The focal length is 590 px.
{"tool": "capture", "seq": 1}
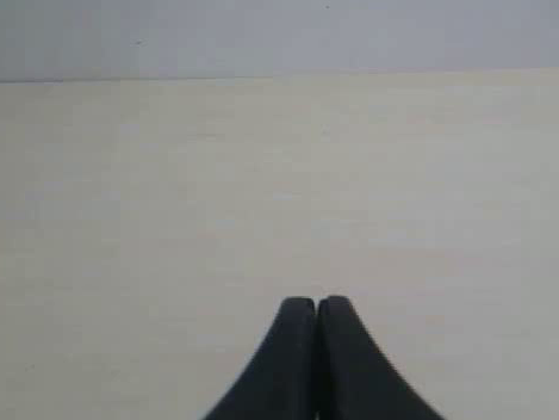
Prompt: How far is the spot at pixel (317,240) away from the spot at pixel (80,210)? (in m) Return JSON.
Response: {"value_m": 0.191}

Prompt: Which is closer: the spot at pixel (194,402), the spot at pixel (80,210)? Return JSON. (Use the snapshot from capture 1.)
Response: {"value": "spot at pixel (194,402)"}

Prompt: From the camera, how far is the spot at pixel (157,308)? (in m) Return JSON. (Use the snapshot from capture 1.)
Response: {"value_m": 0.387}

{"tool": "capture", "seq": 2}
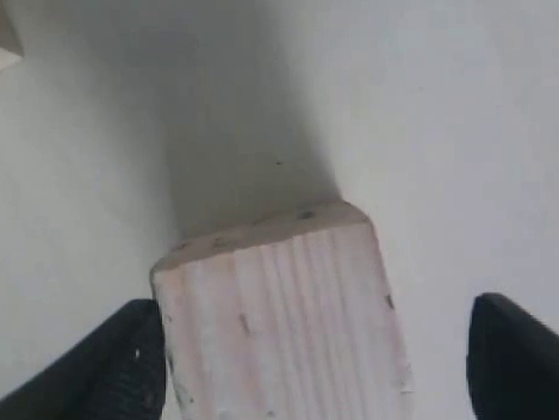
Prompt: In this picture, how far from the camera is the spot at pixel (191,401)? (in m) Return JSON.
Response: {"value_m": 0.124}

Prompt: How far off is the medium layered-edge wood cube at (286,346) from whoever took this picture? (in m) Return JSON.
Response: {"value_m": 0.123}

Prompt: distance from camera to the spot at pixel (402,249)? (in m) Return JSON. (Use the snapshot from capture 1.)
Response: {"value_m": 0.428}

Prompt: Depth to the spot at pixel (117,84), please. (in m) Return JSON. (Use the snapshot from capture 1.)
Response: {"value_m": 0.678}

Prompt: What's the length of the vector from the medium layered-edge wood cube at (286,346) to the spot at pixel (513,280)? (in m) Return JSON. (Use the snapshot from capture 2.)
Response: {"value_m": 0.087}

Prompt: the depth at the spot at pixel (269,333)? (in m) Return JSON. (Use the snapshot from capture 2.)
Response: {"value_m": 0.123}

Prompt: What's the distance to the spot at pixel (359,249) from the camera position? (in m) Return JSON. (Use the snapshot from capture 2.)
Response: {"value_m": 0.123}

